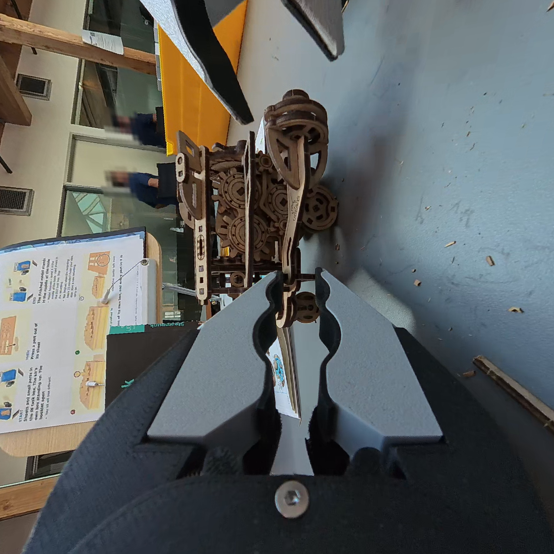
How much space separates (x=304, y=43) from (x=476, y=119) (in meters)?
0.18

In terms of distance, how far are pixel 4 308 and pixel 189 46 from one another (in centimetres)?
55.1

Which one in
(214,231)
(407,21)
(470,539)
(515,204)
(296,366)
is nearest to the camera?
(470,539)

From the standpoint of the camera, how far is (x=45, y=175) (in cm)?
453.4

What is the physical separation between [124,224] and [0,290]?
470.5 centimetres

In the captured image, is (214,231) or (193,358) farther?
(214,231)

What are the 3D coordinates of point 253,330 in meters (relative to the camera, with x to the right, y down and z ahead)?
(-0.007, 0.018, 0.094)

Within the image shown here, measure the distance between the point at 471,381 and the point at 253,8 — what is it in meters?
0.45

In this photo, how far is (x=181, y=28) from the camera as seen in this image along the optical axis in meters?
0.13

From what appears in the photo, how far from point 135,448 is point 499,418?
0.10 m

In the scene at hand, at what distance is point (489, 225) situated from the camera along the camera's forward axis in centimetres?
8.3

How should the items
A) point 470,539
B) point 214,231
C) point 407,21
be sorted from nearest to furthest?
point 470,539
point 407,21
point 214,231

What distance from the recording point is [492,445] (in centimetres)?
5.5

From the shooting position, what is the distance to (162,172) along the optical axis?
10.221 feet

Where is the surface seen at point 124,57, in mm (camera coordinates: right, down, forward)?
(-1878, -2715, 4059)

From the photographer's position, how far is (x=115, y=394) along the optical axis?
33.8cm

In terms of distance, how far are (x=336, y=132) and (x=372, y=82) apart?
36 millimetres

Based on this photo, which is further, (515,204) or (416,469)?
(515,204)

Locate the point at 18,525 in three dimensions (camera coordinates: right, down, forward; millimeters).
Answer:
(-2831, 2777, 3225)

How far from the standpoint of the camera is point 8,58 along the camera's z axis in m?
4.95

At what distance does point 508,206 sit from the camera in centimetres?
7.8

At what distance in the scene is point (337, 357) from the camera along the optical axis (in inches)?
3.18

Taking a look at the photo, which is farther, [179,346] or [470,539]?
[179,346]
